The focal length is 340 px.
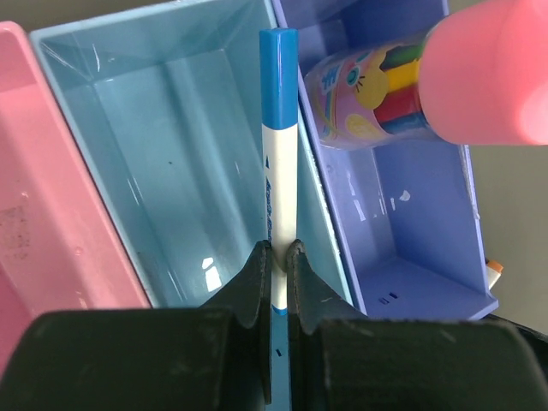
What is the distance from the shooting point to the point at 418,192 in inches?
7.49

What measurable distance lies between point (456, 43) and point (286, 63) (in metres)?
0.046

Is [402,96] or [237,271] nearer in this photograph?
[402,96]

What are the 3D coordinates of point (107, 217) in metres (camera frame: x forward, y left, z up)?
(0.108, 0.056, -0.004)

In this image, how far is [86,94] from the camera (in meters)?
0.145

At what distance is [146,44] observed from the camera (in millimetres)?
128

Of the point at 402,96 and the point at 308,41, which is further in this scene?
the point at 308,41

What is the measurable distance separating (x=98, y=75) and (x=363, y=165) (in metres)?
0.152

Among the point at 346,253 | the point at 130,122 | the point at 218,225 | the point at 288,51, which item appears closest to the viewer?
the point at 288,51

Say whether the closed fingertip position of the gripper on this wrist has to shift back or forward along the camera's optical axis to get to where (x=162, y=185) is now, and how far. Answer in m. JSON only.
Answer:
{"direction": "forward", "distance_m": 0.027}

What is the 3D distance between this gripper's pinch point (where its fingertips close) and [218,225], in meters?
0.054

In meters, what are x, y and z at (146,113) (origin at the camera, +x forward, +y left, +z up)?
(0.168, 0.066, 0.047)

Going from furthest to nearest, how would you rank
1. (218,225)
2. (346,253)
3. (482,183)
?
(482,183), (218,225), (346,253)

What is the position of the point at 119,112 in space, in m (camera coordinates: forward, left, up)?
(0.164, 0.078, 0.046)

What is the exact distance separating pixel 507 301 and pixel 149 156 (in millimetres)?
306

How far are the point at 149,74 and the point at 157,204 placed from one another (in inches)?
2.57

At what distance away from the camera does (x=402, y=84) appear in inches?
4.55

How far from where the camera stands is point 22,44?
0.302 ft

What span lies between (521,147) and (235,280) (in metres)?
0.263

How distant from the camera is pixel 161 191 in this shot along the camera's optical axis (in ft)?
0.581

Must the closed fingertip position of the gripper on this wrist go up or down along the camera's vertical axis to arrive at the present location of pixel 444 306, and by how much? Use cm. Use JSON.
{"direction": "down", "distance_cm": 3.4}

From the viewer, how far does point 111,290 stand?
17.9cm

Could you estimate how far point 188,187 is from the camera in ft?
0.594

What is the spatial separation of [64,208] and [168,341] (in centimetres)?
16.4

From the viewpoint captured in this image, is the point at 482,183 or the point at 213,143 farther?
the point at 482,183

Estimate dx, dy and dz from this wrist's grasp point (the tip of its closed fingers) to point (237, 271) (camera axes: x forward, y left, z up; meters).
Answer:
(0.050, 0.025, -0.019)

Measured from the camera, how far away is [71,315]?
3.4 centimetres
